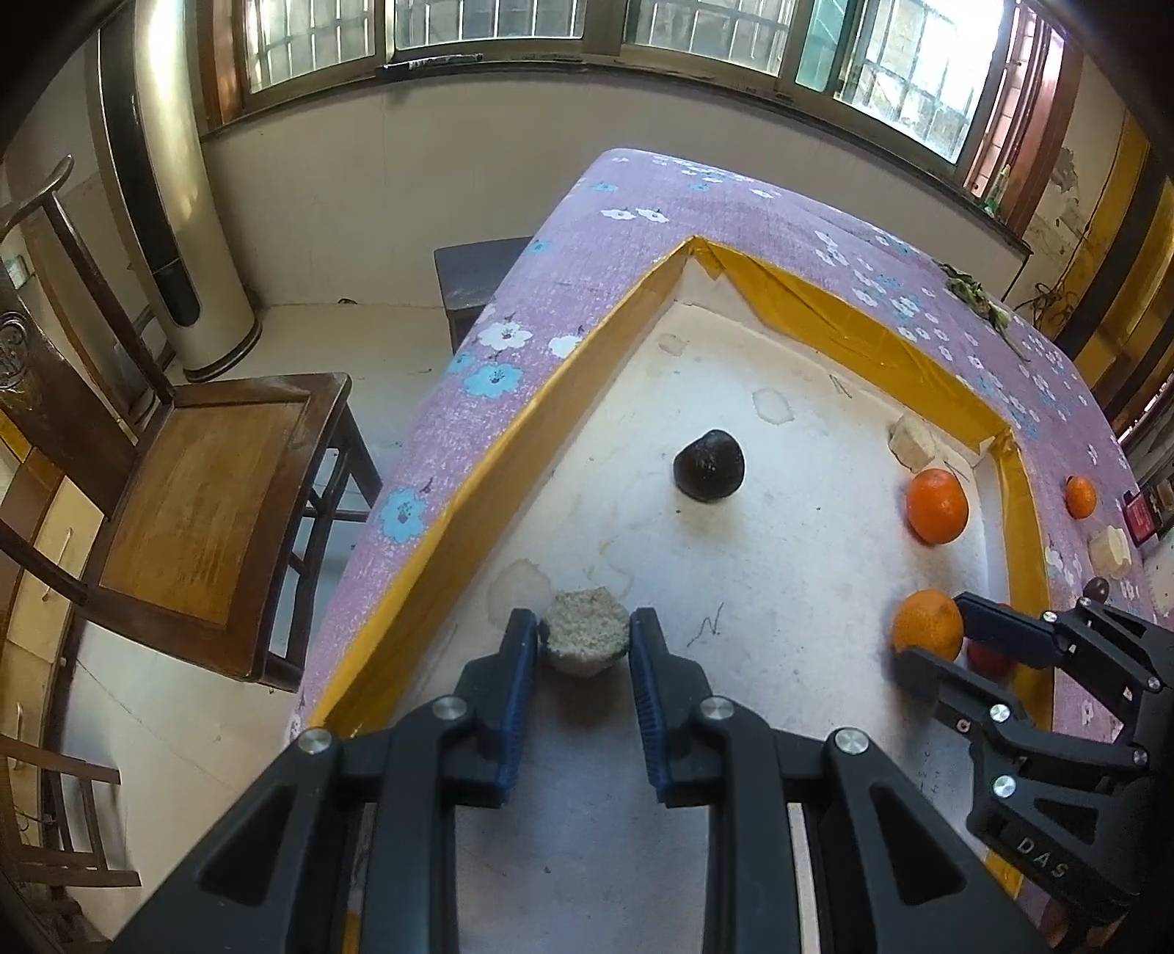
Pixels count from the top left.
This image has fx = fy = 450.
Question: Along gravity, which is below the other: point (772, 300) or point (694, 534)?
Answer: point (694, 534)

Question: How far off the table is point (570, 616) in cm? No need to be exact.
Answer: 2 centimetres

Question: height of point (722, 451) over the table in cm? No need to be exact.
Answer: 2 centimetres

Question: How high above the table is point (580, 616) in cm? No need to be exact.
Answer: 2 centimetres

